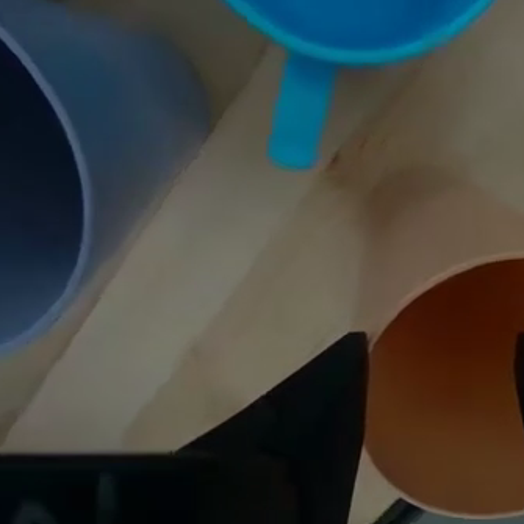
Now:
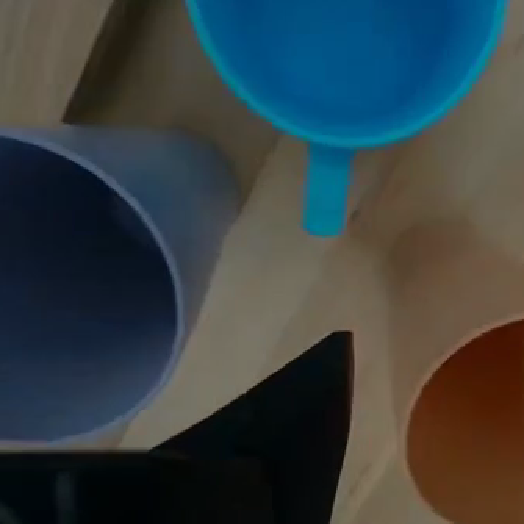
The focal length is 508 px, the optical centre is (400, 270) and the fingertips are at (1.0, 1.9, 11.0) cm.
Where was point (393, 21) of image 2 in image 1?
out of view
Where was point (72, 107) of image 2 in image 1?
out of view
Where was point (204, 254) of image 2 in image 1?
[148, 172]
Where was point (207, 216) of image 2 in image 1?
[162, 134]
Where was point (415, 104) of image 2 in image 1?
[416, 28]
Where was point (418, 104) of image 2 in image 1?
[420, 26]
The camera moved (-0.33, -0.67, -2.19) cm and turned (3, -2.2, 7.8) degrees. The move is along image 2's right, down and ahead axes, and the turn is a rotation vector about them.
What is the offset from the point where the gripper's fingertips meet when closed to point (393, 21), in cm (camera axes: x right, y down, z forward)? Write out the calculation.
Match in image 1: out of view, so can't triangulate
Depth by eye ≈ 21.9 cm
Right of the camera = (x - centre x) · depth / focal length = (393 - 400) · 21.9 / 508 = -0.3 cm
Down from the camera = (y - centre y) · depth / focal length = (21 - 270) · 21.9 / 508 = -10.7 cm
From the fingertips = (right, down, depth) - fingertips = (-0.3, -10.7, 21.9) - (1.0, 1.9, 11.0) = (-1.3, -12.6, 10.9) cm
Between the fingers? no
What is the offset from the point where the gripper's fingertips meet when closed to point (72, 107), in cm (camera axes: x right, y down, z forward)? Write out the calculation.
Match in image 1: out of view, so can't triangulate
Depth by eye ≈ 19.5 cm
Right of the camera ≈ -12.8 cm
Down from the camera ≈ -6.3 cm
From the fingertips = (right, down, depth) - fingertips = (-12.8, -6.3, 19.5) - (1.0, 1.9, 11.0) = (-13.8, -8.2, 8.5) cm
Between the fingers? no
